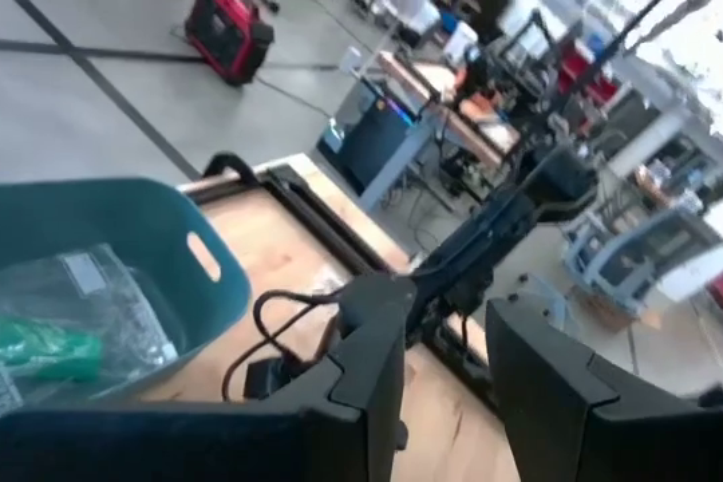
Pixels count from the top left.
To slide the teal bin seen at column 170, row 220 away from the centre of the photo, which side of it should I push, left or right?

right

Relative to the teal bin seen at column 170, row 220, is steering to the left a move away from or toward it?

toward

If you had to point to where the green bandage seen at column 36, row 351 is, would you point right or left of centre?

left

